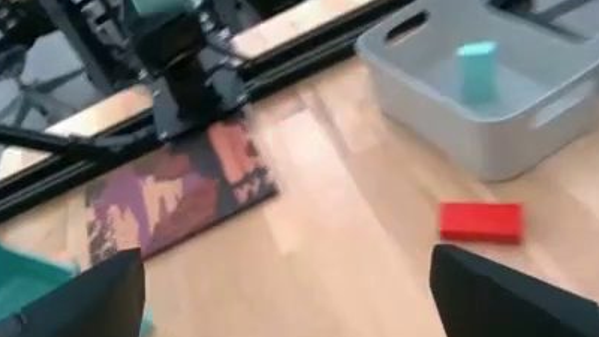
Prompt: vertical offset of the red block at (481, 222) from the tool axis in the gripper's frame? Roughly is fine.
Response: Down by 11 cm.

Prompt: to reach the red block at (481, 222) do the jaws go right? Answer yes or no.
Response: Yes.

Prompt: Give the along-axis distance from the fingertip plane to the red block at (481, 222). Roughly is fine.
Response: 25 cm.

